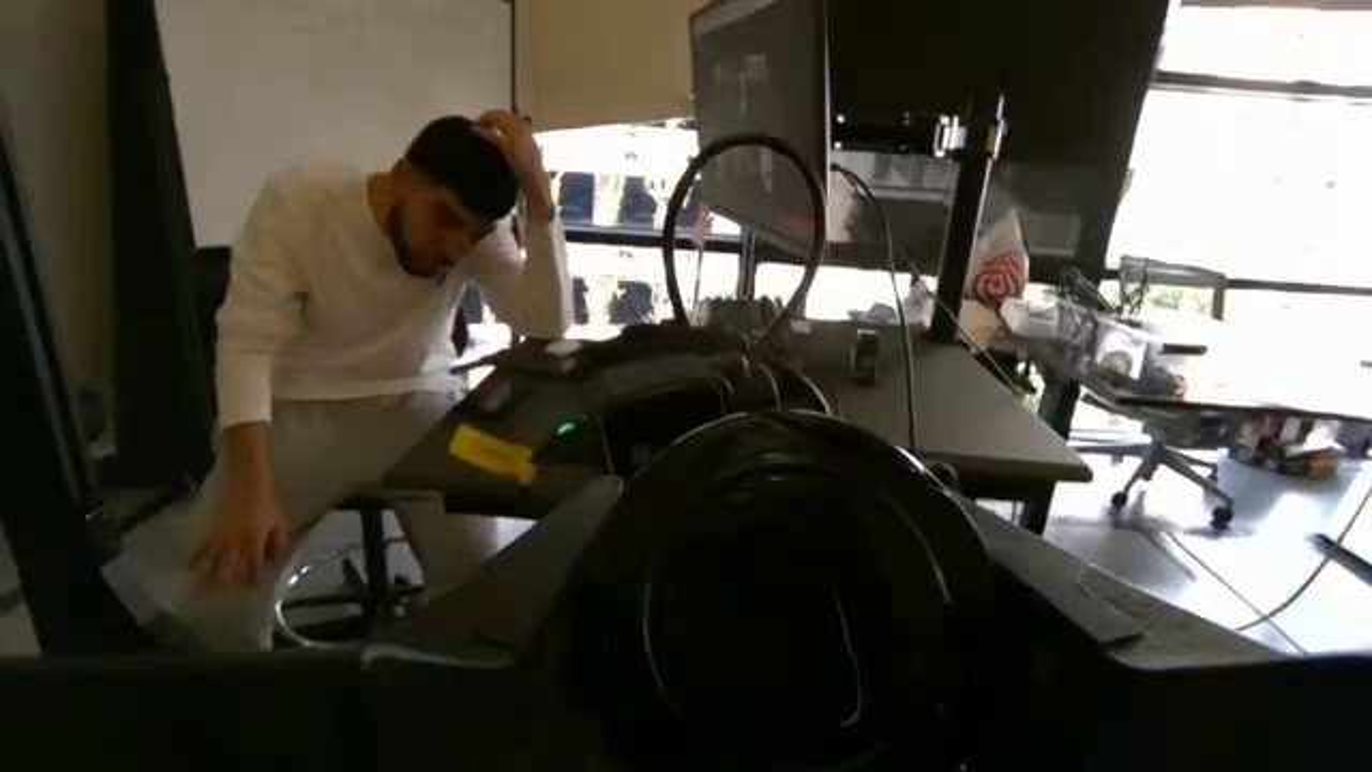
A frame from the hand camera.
Determine the physical width of the black cap. Report lengths in cm. No need to be exact. Leave out the unit.
9

distance camera the black cap
Report lengths in cm. No need to be exact. Leave out the unit.
98

Measure the black cap for me, longest side. Report lengths in cm. No need to be exact. Leave out the unit.
16

